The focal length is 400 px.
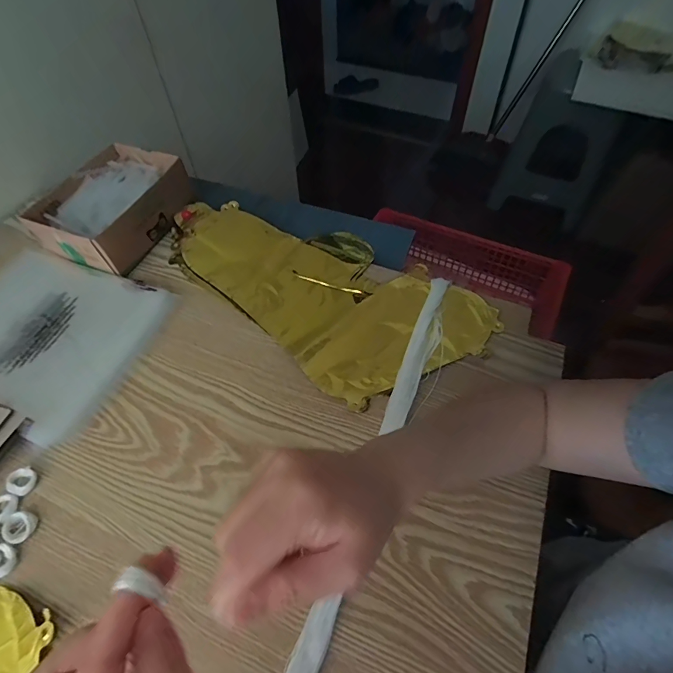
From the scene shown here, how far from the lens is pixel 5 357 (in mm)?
458

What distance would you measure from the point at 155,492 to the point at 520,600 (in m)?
0.333

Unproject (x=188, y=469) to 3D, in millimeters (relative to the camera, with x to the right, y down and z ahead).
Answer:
(-144, 130, 390)

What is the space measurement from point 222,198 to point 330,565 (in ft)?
2.071

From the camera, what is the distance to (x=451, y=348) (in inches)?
18.16

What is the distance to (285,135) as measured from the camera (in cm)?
131.7

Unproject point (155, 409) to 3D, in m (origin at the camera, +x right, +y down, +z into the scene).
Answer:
(-0.194, 0.078, 0.429)

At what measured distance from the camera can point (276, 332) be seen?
479mm

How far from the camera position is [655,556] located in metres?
0.236

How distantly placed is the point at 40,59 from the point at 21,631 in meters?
0.915

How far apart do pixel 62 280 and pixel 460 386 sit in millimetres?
518

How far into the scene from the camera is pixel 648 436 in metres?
0.247

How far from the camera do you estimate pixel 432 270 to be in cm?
105.6

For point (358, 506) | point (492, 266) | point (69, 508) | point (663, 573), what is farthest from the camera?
point (492, 266)

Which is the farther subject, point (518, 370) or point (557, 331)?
point (557, 331)

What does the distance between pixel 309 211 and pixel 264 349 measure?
1.029 ft

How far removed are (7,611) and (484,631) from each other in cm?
38.3

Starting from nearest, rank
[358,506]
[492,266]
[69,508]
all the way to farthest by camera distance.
1. [358,506]
2. [69,508]
3. [492,266]

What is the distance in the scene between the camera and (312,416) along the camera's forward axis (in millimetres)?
421

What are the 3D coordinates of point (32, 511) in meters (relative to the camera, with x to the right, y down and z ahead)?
(-0.283, 0.163, 0.372)

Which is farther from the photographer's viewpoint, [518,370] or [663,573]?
[518,370]

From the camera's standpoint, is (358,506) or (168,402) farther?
(168,402)

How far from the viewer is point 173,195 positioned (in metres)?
0.585
